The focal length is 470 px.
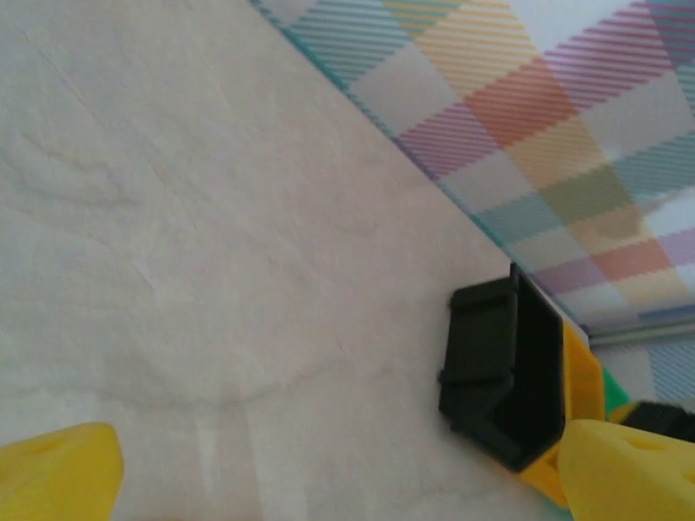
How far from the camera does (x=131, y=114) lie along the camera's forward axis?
30.5 centimetres

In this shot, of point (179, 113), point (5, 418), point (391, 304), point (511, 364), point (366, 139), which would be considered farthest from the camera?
point (366, 139)

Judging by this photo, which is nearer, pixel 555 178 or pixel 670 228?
pixel 555 178

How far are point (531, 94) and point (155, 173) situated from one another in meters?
0.385

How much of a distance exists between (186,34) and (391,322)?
0.980ft

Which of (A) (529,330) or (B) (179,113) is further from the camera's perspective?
(A) (529,330)

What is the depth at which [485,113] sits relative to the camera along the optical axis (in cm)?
52.1

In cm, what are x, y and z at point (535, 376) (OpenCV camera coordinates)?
(20.0, 12.3, 50.2)

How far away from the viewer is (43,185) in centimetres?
25.4

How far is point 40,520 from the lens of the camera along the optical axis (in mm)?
67

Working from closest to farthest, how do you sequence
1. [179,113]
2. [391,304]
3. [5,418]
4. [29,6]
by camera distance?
1. [5,418]
2. [29,6]
3. [179,113]
4. [391,304]

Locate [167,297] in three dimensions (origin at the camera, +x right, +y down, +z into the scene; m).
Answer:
(-0.112, 0.023, 0.290)

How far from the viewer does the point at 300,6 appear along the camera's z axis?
1.471 ft

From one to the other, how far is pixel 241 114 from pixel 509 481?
1.565 feet

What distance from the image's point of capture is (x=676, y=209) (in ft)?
1.974

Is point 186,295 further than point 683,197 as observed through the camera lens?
No

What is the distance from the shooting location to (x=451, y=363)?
48.2 centimetres

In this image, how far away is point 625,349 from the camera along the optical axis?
867mm

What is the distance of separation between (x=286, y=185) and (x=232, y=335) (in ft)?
0.457

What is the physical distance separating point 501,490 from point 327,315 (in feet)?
0.989

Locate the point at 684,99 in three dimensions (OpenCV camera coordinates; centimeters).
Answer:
(33.4, -16.0, 47.4)

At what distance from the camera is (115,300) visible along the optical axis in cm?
26.6

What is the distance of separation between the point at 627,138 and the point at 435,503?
0.432 meters
